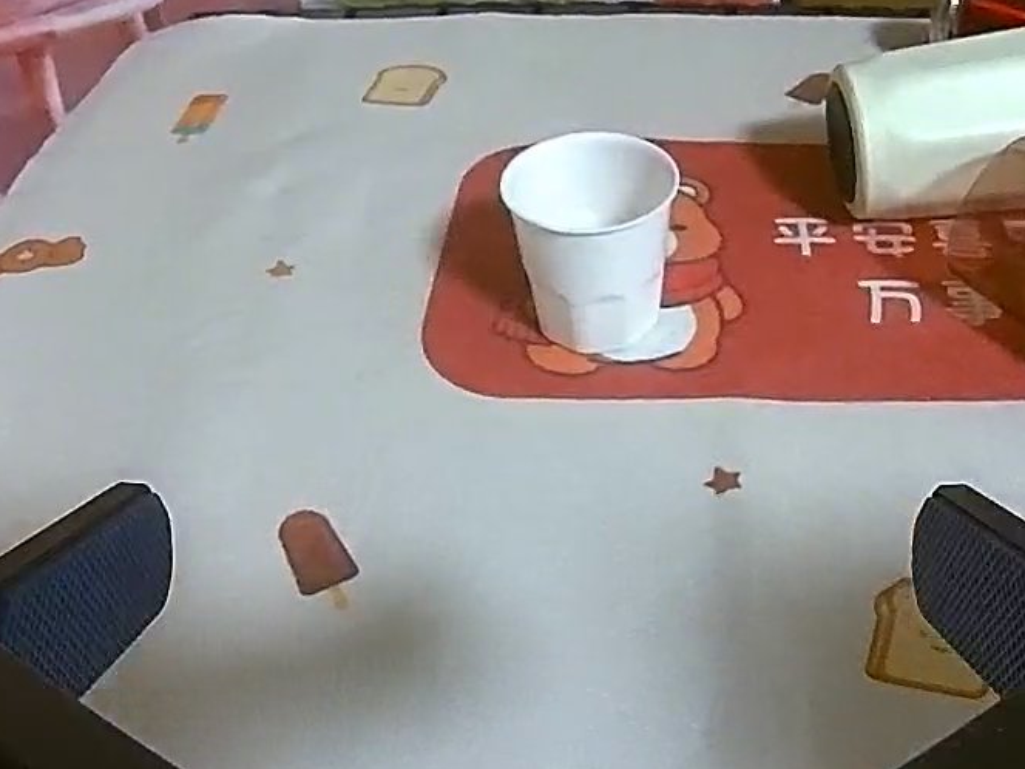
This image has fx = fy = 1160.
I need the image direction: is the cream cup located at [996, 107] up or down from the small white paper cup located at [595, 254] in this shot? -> Up.
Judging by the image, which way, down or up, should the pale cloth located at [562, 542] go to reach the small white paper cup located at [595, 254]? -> Up.
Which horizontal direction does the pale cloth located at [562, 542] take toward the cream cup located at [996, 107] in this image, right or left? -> Right.
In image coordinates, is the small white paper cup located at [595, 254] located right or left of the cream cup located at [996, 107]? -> Left.
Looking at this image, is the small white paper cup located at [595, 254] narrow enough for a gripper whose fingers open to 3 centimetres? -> No.
